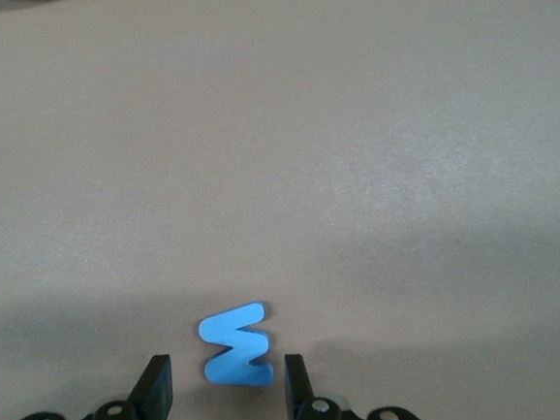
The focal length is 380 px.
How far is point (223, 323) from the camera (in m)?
0.177
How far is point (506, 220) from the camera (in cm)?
18.1
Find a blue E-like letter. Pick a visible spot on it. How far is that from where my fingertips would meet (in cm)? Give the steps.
Where the fingertips would meet: at (227, 371), depth ≈ 16.4 cm
Blue E-like letter: at (232, 368), depth ≈ 17.6 cm
Ahead = object depth - fingertip depth = 17.6 - 16.4 = 1.2 cm
Right of the fingertips ≈ 0.1 cm
Down from the fingertips ≈ 0.3 cm
Straight-line distance = sqrt(ahead^2 + right^2 + down^2) = sqrt(1.2^2 + 0.1^2 + 0.3^2) = 1.2 cm
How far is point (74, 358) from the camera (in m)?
0.186
